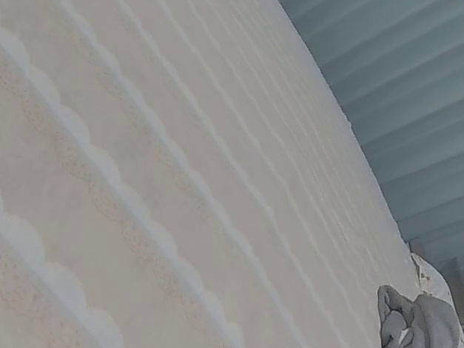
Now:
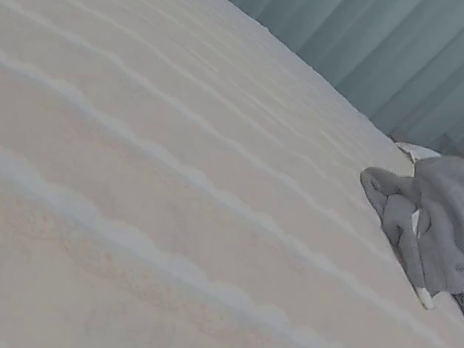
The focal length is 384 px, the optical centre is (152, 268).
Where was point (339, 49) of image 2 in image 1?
[395, 155]
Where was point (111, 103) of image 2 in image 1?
[283, 226]
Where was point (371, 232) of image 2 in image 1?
[372, 334]
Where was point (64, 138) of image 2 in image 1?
[270, 251]
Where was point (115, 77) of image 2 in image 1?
[285, 203]
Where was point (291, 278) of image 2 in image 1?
out of view
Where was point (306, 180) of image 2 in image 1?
[349, 289]
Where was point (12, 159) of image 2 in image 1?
[257, 263]
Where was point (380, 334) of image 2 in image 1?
out of view
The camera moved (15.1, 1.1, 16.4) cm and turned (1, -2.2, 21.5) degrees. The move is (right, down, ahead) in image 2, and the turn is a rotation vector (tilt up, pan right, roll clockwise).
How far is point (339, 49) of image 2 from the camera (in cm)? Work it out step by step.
Match in image 1: (395, 155)
Lens distortion: too large to triangulate
Estimated depth ~ 122.4 cm
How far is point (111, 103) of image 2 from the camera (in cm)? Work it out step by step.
Match in image 1: (283, 226)
Lens distortion: too large to triangulate
Estimated depth ~ 21.8 cm
